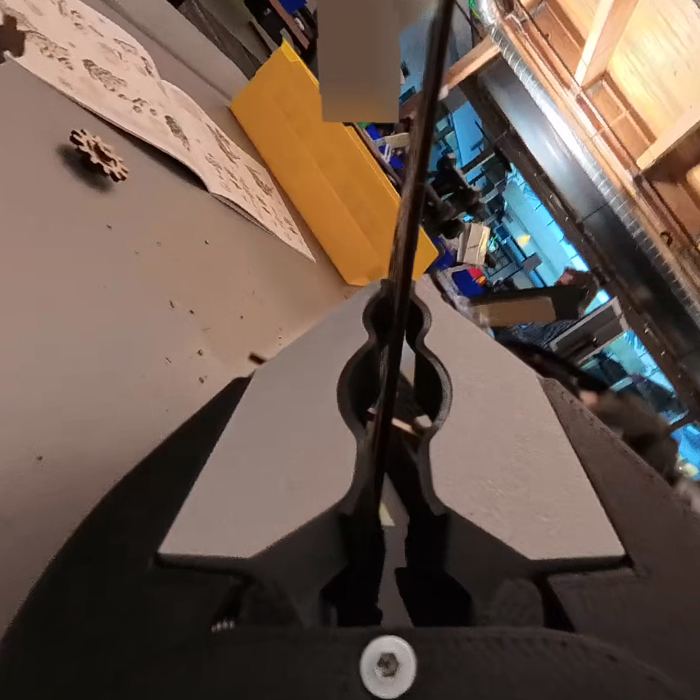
Prompt: From the camera, how far is the open instruction booklet @ <125, 90>? (Unit: centimeters)
Response: I'd say 33.8 cm.

Prompt: What's the camera's distance to the spot at <229, 536>? (Unit: centimeters)
Response: About 7.1 cm from the camera.

Prompt: Out of the small loose wooden gear @ <98, 156> and the sheet @ <435, 53>, which is closer in?
Response: The sheet is nearer.

Prompt: If I drew a straight line from the spot at <211, 558> to the yellow bin @ <325, 171>, how long would it be? (Unit: centimeters)
Response: Looks like 54.4 cm.

Prompt: At what distance from the camera does the yellow bin @ <325, 171> appear? (Unit: centimeters)
Response: About 55.9 cm from the camera.

